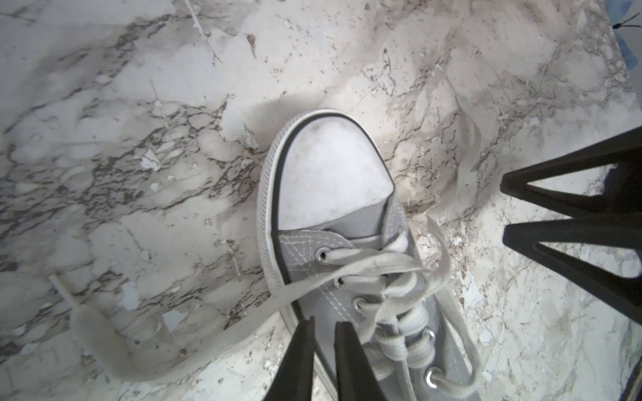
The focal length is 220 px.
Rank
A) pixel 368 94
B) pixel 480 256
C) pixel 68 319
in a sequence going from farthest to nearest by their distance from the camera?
pixel 480 256 → pixel 368 94 → pixel 68 319

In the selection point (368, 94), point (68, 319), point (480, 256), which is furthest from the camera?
point (480, 256)

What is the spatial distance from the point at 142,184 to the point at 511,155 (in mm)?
313

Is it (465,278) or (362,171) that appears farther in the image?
(465,278)

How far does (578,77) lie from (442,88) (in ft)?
0.847

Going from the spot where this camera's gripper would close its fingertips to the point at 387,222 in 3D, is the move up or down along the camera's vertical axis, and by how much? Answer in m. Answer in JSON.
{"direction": "up", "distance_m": 0.042}

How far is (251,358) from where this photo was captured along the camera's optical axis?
12.9 centimetres

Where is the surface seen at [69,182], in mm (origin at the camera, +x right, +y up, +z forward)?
(-124, 10, 109)

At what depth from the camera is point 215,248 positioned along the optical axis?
0.129 m

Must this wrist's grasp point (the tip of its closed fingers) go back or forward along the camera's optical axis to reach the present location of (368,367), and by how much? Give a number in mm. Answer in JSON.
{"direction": "back", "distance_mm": 27}

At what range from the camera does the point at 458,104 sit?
0.213 metres

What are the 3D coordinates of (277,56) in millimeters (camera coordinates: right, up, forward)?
(-32, 95, 154)

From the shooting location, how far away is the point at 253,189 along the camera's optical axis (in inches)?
5.48

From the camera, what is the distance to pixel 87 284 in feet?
0.353

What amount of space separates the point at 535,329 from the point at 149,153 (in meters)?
0.345

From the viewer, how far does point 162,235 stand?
0.395 feet

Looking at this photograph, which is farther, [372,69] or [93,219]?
[372,69]

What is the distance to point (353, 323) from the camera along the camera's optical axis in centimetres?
10.6

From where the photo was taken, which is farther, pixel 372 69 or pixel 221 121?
pixel 372 69

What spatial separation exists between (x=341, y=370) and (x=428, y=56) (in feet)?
0.781

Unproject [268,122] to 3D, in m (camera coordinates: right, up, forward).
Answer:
(-0.036, 0.050, 0.147)

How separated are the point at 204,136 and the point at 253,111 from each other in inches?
1.33

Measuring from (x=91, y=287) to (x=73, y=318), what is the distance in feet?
0.045

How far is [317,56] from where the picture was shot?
16.5cm

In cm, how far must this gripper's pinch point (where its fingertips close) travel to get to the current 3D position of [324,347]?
2.0

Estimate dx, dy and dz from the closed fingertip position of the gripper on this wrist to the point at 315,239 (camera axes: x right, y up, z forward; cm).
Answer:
(-0.4, 3.5, 0.9)

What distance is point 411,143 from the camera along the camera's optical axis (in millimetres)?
187
